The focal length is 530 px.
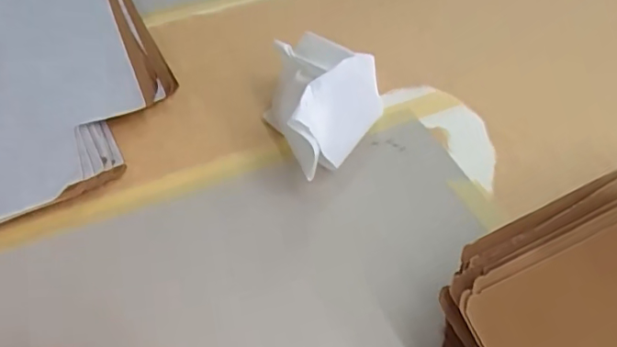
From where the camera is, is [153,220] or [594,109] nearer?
[153,220]

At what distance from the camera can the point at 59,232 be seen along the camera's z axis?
294 mm

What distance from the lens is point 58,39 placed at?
37.6 centimetres

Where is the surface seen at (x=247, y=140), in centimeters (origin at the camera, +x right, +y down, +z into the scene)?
(-4.0, -2.1, 34.6)

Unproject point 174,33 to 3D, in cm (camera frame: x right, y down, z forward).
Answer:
(-10.1, -10.6, 40.5)

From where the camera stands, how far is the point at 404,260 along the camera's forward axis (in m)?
0.31

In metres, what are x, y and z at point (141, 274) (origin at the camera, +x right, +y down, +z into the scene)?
(-0.090, 0.055, 0.290)

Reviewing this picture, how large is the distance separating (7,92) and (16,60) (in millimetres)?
31

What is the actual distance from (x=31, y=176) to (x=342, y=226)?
0.583 ft

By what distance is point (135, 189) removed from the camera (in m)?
0.31

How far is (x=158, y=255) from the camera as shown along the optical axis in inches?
11.49

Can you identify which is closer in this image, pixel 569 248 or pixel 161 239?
pixel 569 248

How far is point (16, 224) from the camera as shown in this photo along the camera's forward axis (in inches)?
11.59

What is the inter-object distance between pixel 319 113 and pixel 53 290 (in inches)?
6.82

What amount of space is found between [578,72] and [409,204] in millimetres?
458

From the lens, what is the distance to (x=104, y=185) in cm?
31.3

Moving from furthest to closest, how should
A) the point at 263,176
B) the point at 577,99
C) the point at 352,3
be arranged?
the point at 577,99
the point at 352,3
the point at 263,176

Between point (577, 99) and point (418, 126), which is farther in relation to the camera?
point (577, 99)

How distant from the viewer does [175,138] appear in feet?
1.13

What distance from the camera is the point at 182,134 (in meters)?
0.34

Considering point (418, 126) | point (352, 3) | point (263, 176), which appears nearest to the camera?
point (263, 176)

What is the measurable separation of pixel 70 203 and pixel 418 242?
7.90 inches

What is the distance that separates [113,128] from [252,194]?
10.7cm
